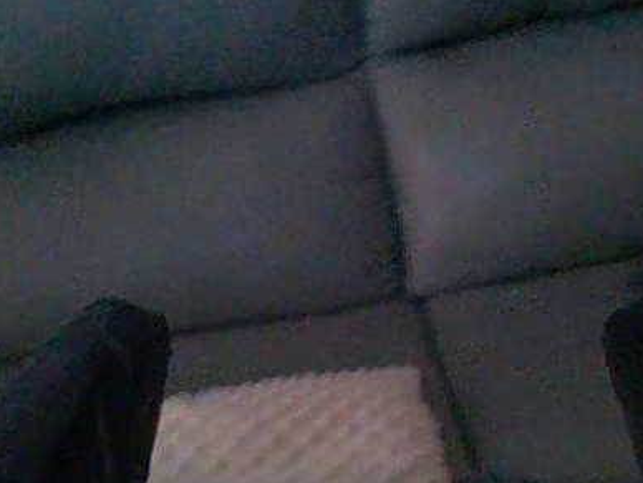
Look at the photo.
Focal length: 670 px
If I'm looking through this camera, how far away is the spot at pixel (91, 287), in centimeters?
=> 75.3 centimeters
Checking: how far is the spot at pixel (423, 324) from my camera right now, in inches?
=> 28.7 inches
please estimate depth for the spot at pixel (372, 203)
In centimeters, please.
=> 76.8 centimeters
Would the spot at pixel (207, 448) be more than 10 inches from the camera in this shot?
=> yes
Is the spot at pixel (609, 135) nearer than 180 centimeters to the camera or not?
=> yes
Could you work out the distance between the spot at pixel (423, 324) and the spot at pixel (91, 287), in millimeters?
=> 372 millimeters
